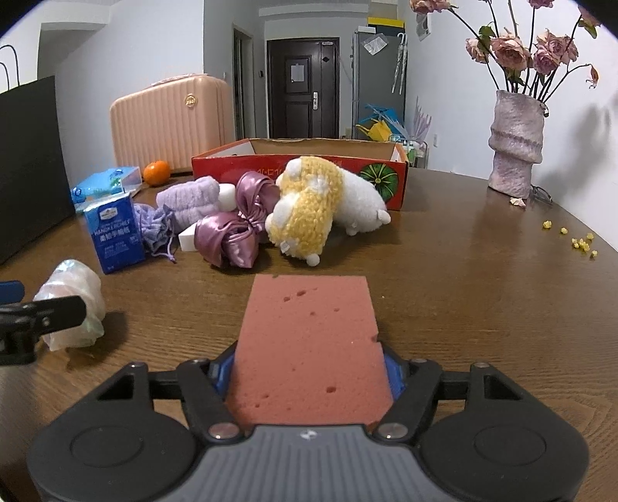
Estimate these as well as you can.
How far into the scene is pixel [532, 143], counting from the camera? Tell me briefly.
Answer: From the lens, pixel [532, 143] is about 0.42 meters away.
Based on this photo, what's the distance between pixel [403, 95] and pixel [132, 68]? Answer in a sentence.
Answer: In the real scene, pixel [403, 95] and pixel [132, 68] are separated by 2.95 meters, point to point.
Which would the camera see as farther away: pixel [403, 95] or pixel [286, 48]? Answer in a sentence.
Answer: Seen from the camera, of pixel [403, 95] and pixel [286, 48] the further one is pixel [286, 48].
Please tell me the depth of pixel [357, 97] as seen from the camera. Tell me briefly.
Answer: The picture puts pixel [357, 97] at a depth of 2.53 meters.
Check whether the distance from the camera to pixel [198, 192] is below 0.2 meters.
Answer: No
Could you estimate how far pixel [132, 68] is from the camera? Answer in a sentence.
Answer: The distance from the camera to pixel [132, 68] comes out to 2.01 meters.
